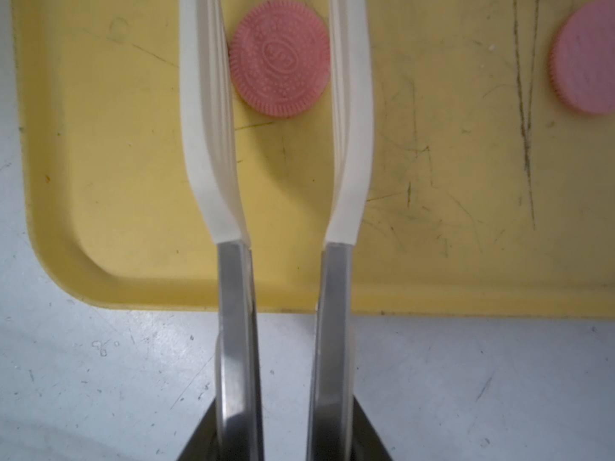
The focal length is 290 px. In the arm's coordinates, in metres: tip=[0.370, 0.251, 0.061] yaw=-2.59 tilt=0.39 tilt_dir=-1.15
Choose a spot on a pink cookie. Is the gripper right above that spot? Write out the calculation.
Pink cookie: pixel (605, 51)
Where the gripper would land: (281, 347)
Offset right in the picture ~ 0.135 m
Offset up in the picture ~ 0.125 m
Picture right, in the arm's axes = (cos(yaw), sin(yaw)) = (cos(-2.59), sin(-2.59)) = (-0.852, -0.524)
Picture up, in the arm's axes = (-sin(yaw), cos(yaw)) = (0.524, -0.852)
Move = offset right * picture right + offset up * picture up = 0.135 * (-0.852, -0.524) + 0.125 * (0.524, -0.852) = (-0.050, -0.177) m
New position = tip + move = (0.370, 0.251) + (-0.050, -0.177) = (0.320, 0.074) m
Length of the move = sqrt((-0.050)**2 + (-0.177)**2) = 0.184 m
Lined up (within 0.02 m)? 0.184 >= 0.02, so no
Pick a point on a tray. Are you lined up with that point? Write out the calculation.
Tray: pixel (534, 208)
Where the gripper would land: (281, 347)
Offset right in the picture ~ 0.116 m
Offset up in the picture ~ 0.064 m
Picture right, in the arm's axes = (cos(yaw), sin(yaw)) = (cos(-2.59), sin(-2.59)) = (-0.852, -0.524)
Picture up, in the arm's axes = (-sin(yaw), cos(yaw)) = (0.524, -0.852)
Move = offset right * picture right + offset up * picture up = 0.116 * (-0.852, -0.524) + 0.064 * (0.524, -0.852) = (-0.065, -0.115) m
New position = tip + move = (0.370, 0.251) + (-0.065, -0.115) = (0.305, 0.136) m
Length of the move = sqrt((-0.065)**2 + (-0.115)**2) = 0.132 m
Lined up (within 0.02 m)? 0.132 >= 0.02, so no
